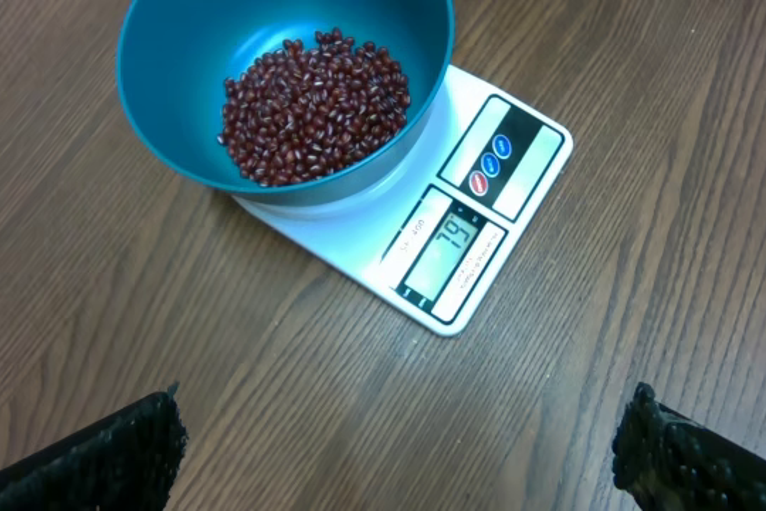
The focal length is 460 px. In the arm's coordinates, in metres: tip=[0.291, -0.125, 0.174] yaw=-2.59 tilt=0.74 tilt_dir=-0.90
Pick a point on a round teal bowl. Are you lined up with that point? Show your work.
Round teal bowl: at (195, 41)
Spot straight below the gripper: (438, 398)
Gap right in the image ≈ -0.139 m
Gap up in the image ≈ 0.198 m
Image right, in the arm's axes = (cos(yaw), sin(yaw)) = (cos(-2.59), sin(-2.59)) = (-0.852, -0.524)
Image up, in the arm's axes = (-sin(yaw), cos(yaw)) = (0.524, -0.852)
Move = gap right · image right + gap up · image up = -0.139 · (-0.852, -0.524) + 0.198 · (0.524, -0.852) = (0.222, -0.096) m
Target = tip + move = (0.291, -0.125) + (0.222, -0.096) = (0.513, -0.221) m
Distance to move = √(0.222² + (-0.096)²) = 0.242 m
Lined up (within 0.02 m)? 0.242 ≥ 0.02, so no
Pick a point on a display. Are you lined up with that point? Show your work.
Display: at (453, 239)
Spot straight below the gripper: (438, 398)
Gap right in the image ≈ 0.009 m
Gap up in the image ≈ 0.092 m
Image right, in the arm's axes = (cos(yaw), sin(yaw)) = (cos(-2.59), sin(-2.59)) = (-0.852, -0.524)
Image up, in the arm's axes = (-sin(yaw), cos(yaw)) = (0.524, -0.852)
Move = gap right · image right + gap up · image up = 0.009 · (-0.852, -0.524) + 0.092 · (0.524, -0.852) = (0.041, -0.083) m
Target = tip + move = (0.291, -0.125) + (0.041, -0.083) = (0.332, -0.208) m
Distance to move = √(0.041² + (-0.083)²) = 0.093 m
Lined up (within 0.02 m)? 0.093 ≥ 0.02, so no
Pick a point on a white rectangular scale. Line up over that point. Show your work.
White rectangular scale: at (417, 236)
Spot straight below the gripper: (438, 398)
Gap right in the image ≈ -0.011 m
Gap up in the image ≈ 0.093 m
Image right, in the arm's axes = (cos(yaw), sin(yaw)) = (cos(-2.59), sin(-2.59)) = (-0.852, -0.524)
Image up, in the arm's axes = (-sin(yaw), cos(yaw)) = (0.524, -0.852)
Move = gap right · image right + gap up · image up = -0.011 · (-0.852, -0.524) + 0.093 · (0.524, -0.852) = (0.058, -0.073) m
Target = tip + move = (0.291, -0.125) + (0.058, -0.073) = (0.349, -0.198) m
Distance to move = √(0.058² + (-0.073)²) = 0.093 m
Already lined up (within 0.02 m)? 0.093 ≥ 0.02, so no
